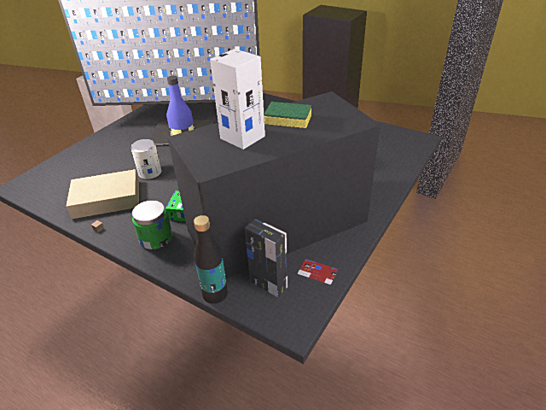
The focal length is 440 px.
**Question:** Please tell me the depth of the box at (267, 256) as seen from the camera. (in feet) Leave out the unit.
**Answer:** 3.1

**Question:** Can you tell if the monitor at (156, 48) is more than 2.2ft away from the camera? True or false?
**Answer:** True.

**Question:** Are the camera and the jar at (152, 225) separated by more than 8.1ft? True or false?
**Answer:** False.

**Question:** Is the can at (146, 159) more remote from the camera than the spot at pixel (161, 140)? True or false?
**Answer:** False.

**Question:** Depth estimate for the spot at pixel (321, 110), please. (in feet) Leave out the unit.
**Answer:** 3.6

**Question:** Quick one: the spot at pixel (156, 245) nearer the lens than the spot at pixel (148, 125)? True or false?
**Answer:** True.

**Question:** Could you tell me how far apart the can at (146, 159) and the spot at pixel (213, 302) really are? (in feet) Leave out the unit.
**Answer:** 1.8

**Question:** The monitor at (156, 48) is how far from the box at (267, 256)? (in feet) Leave out the unit.
**Answer:** 2.8

